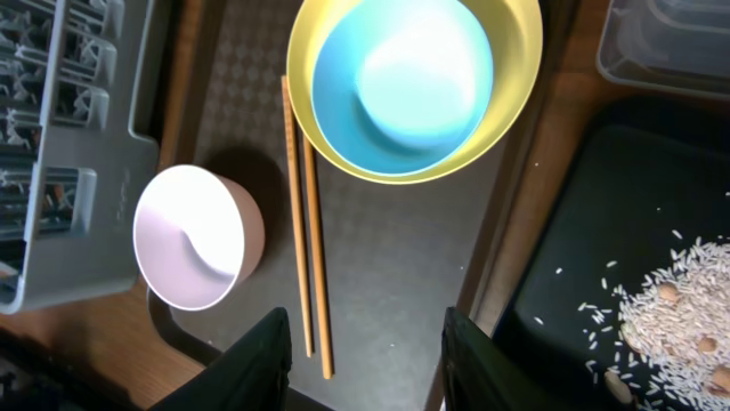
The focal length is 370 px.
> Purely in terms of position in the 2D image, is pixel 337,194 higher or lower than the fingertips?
Higher
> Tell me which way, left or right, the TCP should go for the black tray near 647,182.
right
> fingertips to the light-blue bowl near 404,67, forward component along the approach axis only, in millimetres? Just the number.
223
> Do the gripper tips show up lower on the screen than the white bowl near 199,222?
Yes
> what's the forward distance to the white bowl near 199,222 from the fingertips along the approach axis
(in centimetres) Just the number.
23.8
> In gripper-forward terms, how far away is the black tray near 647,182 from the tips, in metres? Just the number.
0.145
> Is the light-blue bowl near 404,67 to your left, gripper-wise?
No
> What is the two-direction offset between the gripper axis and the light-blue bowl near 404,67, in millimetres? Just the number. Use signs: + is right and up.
[31, 49]
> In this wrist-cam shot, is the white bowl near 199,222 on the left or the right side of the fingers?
left
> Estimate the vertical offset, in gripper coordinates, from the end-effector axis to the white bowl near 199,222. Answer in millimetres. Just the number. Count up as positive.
-90
